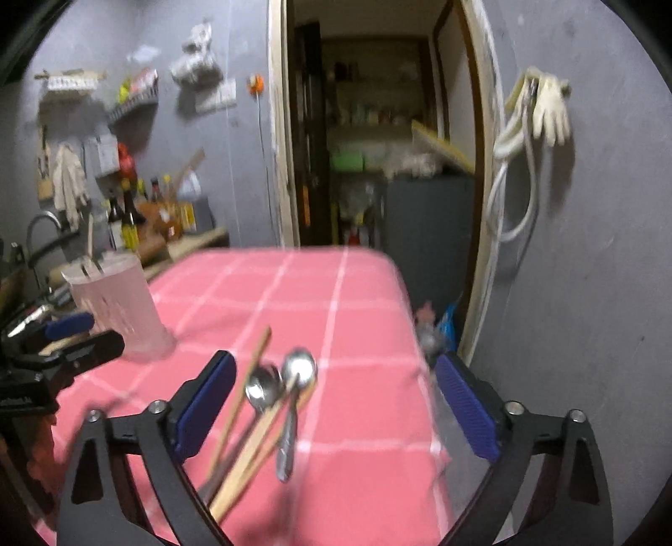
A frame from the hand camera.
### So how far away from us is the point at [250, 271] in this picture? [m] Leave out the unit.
0.462

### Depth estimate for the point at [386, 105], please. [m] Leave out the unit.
1.689

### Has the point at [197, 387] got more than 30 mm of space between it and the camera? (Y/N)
Y.

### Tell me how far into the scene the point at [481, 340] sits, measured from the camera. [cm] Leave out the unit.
93.9

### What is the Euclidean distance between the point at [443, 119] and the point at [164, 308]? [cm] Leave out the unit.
203.9

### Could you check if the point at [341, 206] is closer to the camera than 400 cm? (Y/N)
Y.

